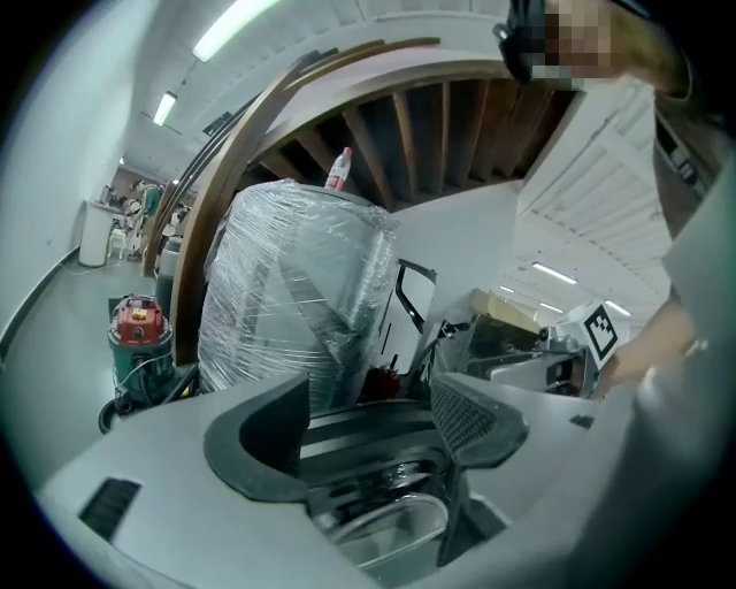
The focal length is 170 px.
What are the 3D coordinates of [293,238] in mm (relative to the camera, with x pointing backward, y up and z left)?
(-440, 149, 209)

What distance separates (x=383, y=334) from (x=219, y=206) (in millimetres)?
1270

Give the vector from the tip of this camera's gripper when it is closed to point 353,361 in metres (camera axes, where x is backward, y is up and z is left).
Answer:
(-0.395, -0.155, 0.059)

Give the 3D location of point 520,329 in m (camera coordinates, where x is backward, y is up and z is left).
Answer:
(-0.300, -0.078, -0.320)

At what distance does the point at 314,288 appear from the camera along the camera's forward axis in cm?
44.1

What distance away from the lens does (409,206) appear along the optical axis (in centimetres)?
167.9

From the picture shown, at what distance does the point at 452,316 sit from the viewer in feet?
5.325

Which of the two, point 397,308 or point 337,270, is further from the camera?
point 397,308

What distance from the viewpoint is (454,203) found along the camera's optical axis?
1579 millimetres

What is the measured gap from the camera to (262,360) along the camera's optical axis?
1.419ft

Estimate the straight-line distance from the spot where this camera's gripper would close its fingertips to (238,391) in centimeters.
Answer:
8.4

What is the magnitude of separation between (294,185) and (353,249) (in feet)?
0.910

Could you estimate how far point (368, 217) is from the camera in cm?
45.3

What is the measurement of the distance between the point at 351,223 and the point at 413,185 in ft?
4.387

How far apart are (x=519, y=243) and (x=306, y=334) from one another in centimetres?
392.1

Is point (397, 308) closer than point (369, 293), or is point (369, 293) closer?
point (369, 293)

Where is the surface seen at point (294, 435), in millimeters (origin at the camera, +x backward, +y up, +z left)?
(-65, -68, 36)

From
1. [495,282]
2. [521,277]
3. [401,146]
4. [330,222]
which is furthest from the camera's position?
[521,277]

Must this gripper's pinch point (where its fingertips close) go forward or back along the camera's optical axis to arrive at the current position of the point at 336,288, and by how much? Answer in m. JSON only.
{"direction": "forward", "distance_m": 0.340}

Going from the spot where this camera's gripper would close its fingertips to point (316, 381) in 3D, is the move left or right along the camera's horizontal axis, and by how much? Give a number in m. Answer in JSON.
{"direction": "left", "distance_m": 0.155}

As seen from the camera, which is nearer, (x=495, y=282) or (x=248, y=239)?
(x=248, y=239)

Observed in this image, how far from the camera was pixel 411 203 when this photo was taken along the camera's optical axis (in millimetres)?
1666

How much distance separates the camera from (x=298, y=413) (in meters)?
0.070

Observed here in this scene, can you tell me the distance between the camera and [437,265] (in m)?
1.654

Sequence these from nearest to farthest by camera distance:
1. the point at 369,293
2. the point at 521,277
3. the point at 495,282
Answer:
the point at 369,293
the point at 495,282
the point at 521,277

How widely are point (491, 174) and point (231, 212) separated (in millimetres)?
2236

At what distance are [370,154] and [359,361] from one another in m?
1.259
